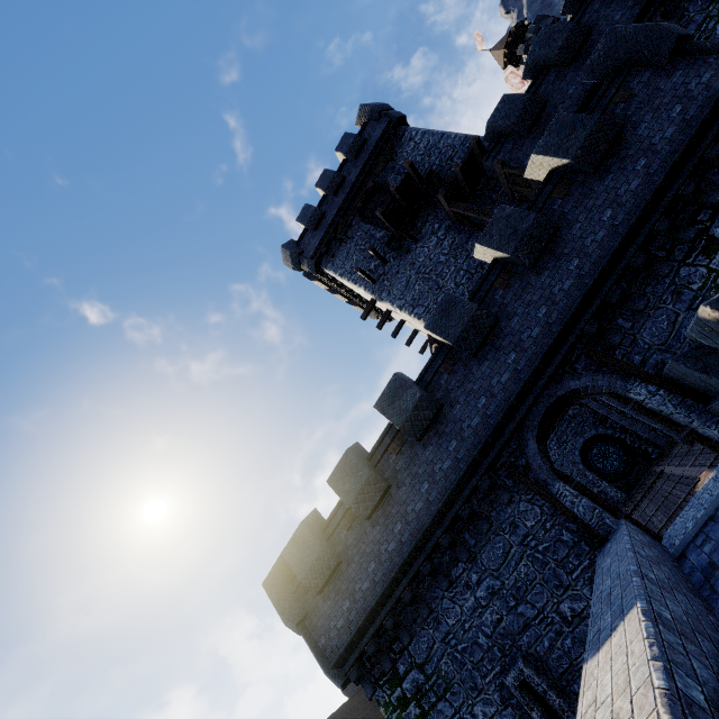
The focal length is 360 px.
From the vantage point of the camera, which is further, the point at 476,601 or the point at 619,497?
the point at 619,497

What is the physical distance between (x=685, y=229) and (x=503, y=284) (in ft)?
14.1

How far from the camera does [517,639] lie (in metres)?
8.91

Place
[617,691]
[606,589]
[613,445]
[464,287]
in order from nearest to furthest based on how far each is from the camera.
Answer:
[617,691]
[606,589]
[464,287]
[613,445]

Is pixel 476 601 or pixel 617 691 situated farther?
pixel 476 601

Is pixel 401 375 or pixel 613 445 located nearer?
pixel 401 375

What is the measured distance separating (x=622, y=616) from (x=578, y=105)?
16.8m

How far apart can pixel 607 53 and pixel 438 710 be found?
18842 mm

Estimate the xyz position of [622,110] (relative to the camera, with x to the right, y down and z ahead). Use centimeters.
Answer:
(733, -692, 1000)

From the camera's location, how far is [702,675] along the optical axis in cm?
258

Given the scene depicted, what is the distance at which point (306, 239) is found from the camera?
924 inches

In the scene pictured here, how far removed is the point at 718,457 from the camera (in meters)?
9.74

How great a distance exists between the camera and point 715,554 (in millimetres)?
5910

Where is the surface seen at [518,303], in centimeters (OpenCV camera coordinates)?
(458, -160, 1035)

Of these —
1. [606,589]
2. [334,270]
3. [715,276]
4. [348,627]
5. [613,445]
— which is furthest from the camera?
[613,445]

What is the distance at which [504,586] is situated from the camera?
30.6 ft

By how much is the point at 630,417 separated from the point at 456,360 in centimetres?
1921

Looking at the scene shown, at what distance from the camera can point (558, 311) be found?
9.70 m

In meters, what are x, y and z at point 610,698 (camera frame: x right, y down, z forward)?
(1.81, 2.45, 2.60)

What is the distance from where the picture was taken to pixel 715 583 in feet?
17.2

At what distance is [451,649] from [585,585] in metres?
3.99

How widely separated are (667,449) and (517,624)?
670 inches

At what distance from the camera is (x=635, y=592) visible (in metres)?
3.73
